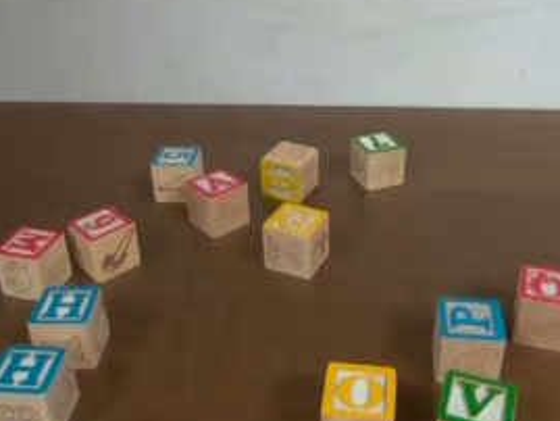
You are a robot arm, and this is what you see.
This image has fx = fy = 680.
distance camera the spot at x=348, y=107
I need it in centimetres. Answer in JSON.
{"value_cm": 62.0}

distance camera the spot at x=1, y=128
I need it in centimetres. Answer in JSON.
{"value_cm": 60.3}

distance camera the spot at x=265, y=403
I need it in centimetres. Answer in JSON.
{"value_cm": 32.3}

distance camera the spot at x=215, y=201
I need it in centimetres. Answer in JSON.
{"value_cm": 43.2}

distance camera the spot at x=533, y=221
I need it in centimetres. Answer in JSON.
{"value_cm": 44.9}

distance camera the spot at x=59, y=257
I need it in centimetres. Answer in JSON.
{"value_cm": 39.9}

